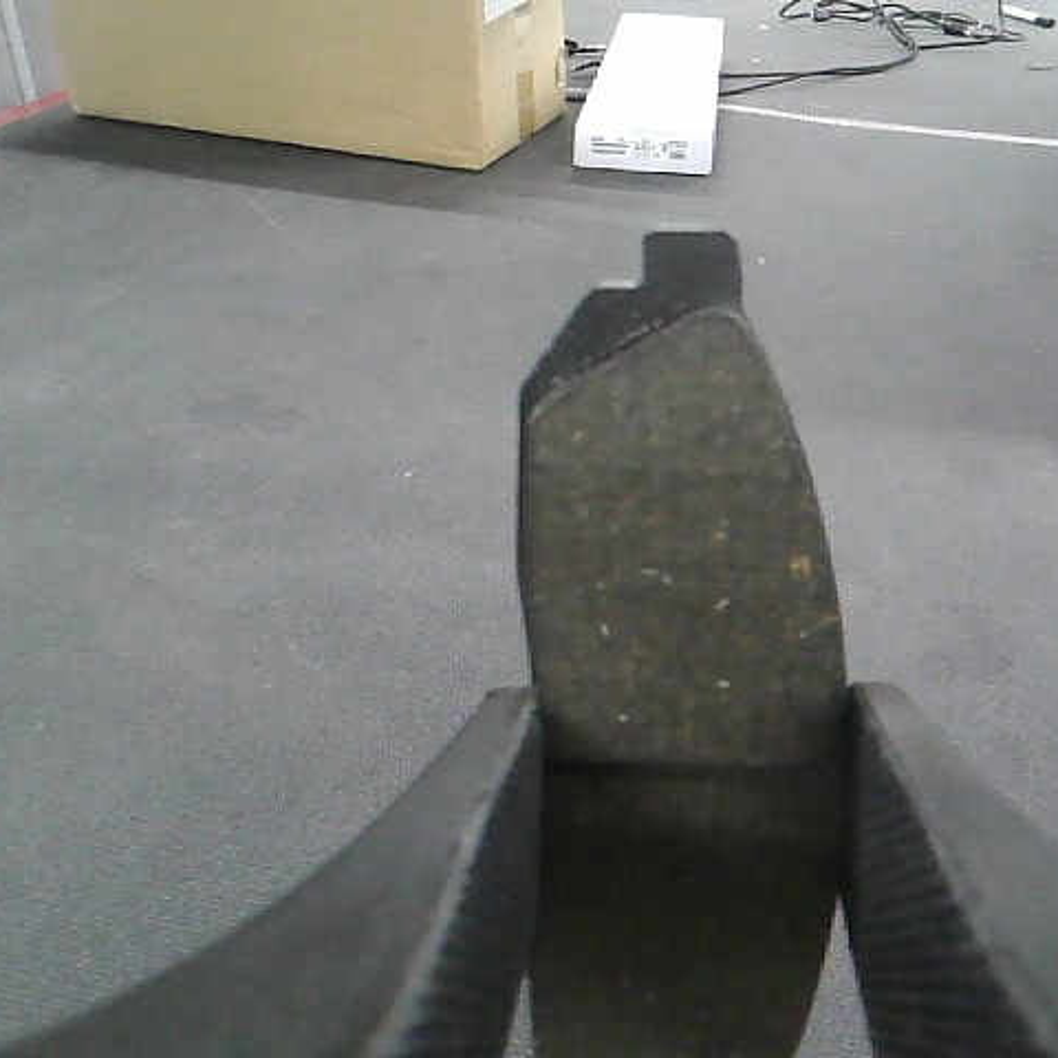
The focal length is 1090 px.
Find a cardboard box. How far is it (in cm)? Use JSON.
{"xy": [441, 82], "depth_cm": 104.5}
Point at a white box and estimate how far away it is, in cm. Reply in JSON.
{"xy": [646, 115], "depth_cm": 112.2}
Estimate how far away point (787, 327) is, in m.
0.825
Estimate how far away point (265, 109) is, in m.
1.101
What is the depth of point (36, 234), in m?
0.892
